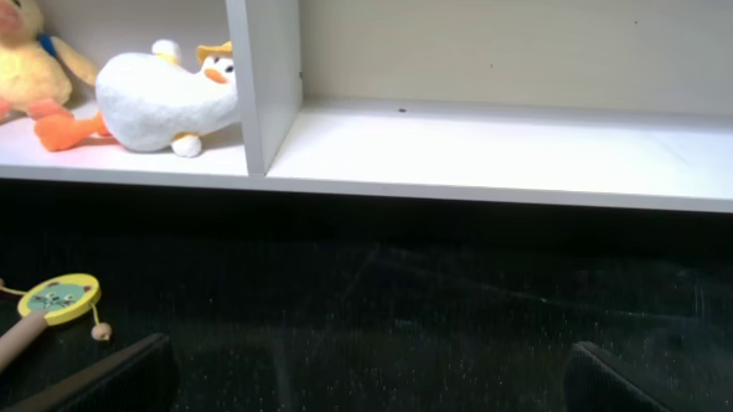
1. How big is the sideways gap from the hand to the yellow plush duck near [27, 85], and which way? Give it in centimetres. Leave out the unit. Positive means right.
-31.5
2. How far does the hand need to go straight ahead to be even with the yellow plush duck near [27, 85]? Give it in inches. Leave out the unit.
11.7
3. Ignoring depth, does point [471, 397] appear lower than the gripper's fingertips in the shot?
yes
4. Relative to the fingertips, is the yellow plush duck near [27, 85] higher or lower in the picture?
higher
